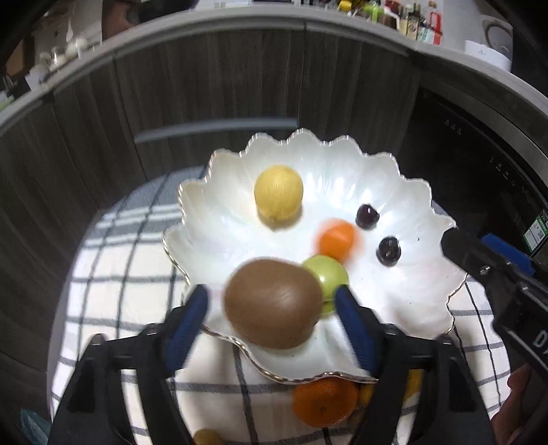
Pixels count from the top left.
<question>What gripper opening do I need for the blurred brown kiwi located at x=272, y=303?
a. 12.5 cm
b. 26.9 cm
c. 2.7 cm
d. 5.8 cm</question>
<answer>d.</answer>
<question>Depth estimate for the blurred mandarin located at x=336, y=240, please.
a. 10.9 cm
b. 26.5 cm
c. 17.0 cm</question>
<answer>c.</answer>
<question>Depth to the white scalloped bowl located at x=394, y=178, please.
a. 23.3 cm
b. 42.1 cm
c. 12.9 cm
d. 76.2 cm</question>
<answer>a.</answer>
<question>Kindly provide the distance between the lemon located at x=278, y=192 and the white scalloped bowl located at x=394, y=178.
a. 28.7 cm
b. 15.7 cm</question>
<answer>b.</answer>
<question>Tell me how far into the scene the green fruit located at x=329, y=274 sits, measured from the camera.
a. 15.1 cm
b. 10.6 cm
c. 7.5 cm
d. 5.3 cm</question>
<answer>a.</answer>
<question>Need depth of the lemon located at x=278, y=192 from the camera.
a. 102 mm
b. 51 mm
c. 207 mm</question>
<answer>c.</answer>
